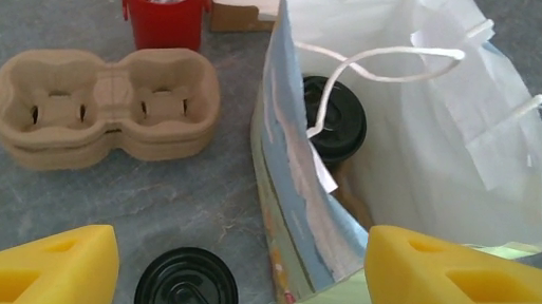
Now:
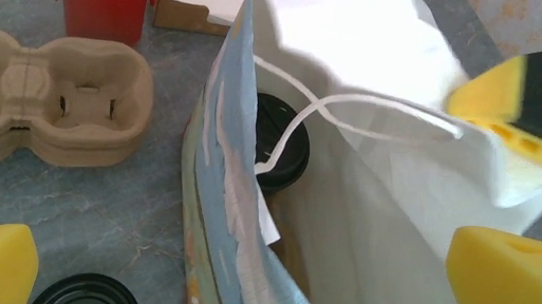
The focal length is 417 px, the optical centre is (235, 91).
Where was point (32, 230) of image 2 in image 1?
[132, 218]
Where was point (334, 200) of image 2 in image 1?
[396, 163]
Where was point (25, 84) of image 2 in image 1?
[113, 93]
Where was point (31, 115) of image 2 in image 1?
[121, 118]
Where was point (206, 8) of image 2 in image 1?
[256, 8]
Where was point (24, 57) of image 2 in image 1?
[109, 71]
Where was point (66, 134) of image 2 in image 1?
[151, 131]
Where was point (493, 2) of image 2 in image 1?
out of view
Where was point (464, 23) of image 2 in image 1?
out of view
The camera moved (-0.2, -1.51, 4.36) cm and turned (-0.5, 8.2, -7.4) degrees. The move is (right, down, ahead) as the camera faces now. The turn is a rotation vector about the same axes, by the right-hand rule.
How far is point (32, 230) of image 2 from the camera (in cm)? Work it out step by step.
Same point in image 1: (132, 218)
Lens distortion: small
Without the rotation = (132, 218) rotated by (0.5, -8.2, 7.4) degrees = (50, 201)
Disparity in y = 201 - 230 = -29 px
Pixels from centre = 201 - 91 = 110 px
Depth = (focal length * move down - pixels from centre * move ahead) / disparity = (417 * (-1.51) - 110 * 4.36) / (-29) = (-629.67 - 479.6) / (-29) = -1109.27 / (-29) = 38.3 cm
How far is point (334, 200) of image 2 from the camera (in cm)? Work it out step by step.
Same point in image 1: (396, 163)
Lens distortion: small
Without the rotation = (396, 163) rotated by (0.5, -8.2, 7.4) degrees = (321, 172)
Disparity in y = 172 - 200 = -28 px
Pixels from centre = 172 - 91 = 81 px
Depth = (focal length * move down - pixels from centre * move ahead) / disparity = (417 * (-1.51) - 81 * 4.36) / (-28) = (-629.67 - 353.16) / (-28) = -982.83 / (-28) = 35.1 cm
